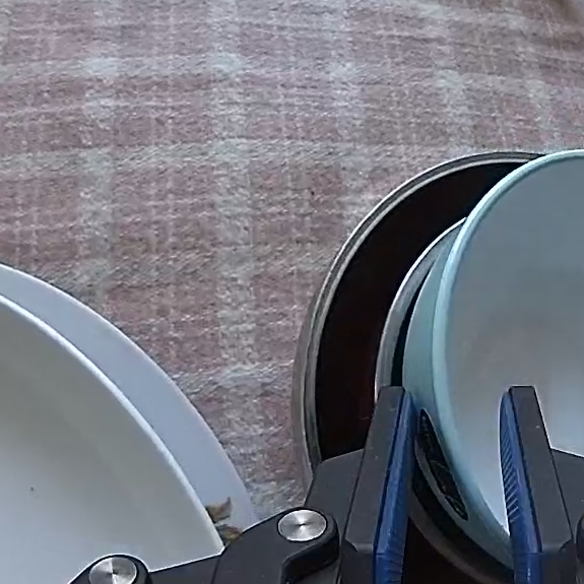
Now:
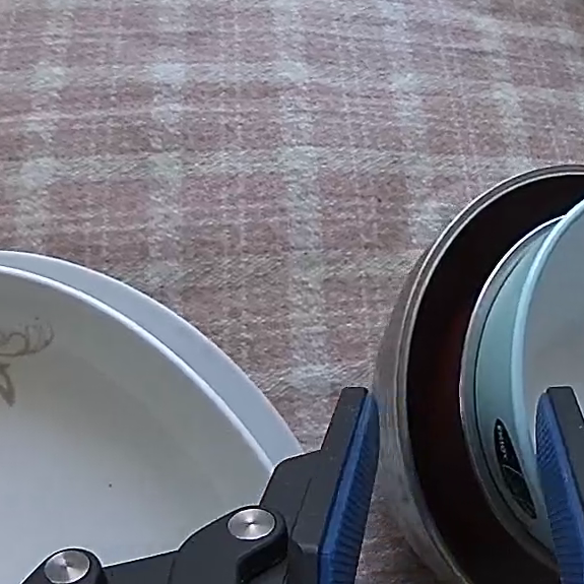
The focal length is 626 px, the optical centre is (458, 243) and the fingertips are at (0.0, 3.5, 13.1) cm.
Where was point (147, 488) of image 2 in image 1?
[66, 491]
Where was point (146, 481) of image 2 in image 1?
[64, 485]
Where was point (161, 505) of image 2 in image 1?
[81, 508]
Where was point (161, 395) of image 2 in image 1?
[75, 397]
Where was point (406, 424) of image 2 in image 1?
[314, 422]
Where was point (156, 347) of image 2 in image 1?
[67, 349]
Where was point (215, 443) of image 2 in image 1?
[126, 446]
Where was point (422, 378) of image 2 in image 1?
[336, 373]
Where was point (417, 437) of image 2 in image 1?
[328, 435]
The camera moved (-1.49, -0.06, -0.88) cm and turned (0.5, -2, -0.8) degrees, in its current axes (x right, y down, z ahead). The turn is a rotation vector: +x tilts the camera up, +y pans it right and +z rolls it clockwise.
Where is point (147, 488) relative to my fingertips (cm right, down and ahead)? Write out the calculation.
Match in image 1: (66, 491)
Lens distortion: too large to triangulate
Estimated depth ≈ 13.8 cm
Right of the camera ≈ -8.0 cm
Down from the camera ≈ 6.3 cm
Offset = (right, down, depth) - fingertips = (-8.0, 6.3, 13.8) - (0.0, 3.5, 13.1) = (-8.0, 2.8, 0.7) cm
Between the fingers? no
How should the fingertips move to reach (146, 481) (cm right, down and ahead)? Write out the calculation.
Match in image 1: (64, 485)
Lens distortion: too large to triangulate
Estimated depth ≈ 13.8 cm
Right of the camera ≈ -8.0 cm
Down from the camera ≈ 6.1 cm
Offset = (right, down, depth) - fingertips = (-8.0, 6.1, 13.8) - (0.0, 3.5, 13.1) = (-8.0, 2.6, 0.7) cm
Between the fingers? no
